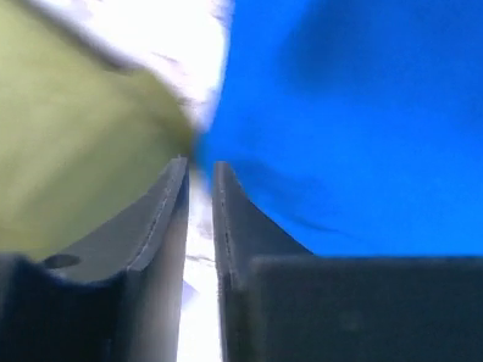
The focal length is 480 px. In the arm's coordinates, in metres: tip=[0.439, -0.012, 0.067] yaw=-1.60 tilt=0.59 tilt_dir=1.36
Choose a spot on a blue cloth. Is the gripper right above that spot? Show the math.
Blue cloth: pixel (412, 107)
Going straight down, the gripper lands at: (285, 71)
Gap right in the picture: about 0.048 m
Gap up in the picture: about 0.005 m (measured parallel to the ground, though from here the point appears below the landing spot)
Picture right, in the arm's axes = (cos(yaw), sin(yaw)) = (cos(-1.60), sin(-1.60)) = (-0.029, -1.000)
Picture up, in the arm's axes = (-sin(yaw), cos(yaw)) = (1.000, -0.029)
Move = gap right * picture right + gap up * picture up = 0.048 * (-0.029, -1.000) + 0.005 * (1.000, -0.029) = (0.004, -0.048) m
New position = tip + move = (0.439, -0.012) + (0.004, -0.048) = (0.443, -0.060) m
Length of the move = sqrt(0.004^2 + (-0.048)^2) = 0.048 m
Lined up (within 0.02 m)? 0.048 >= 0.02, so no
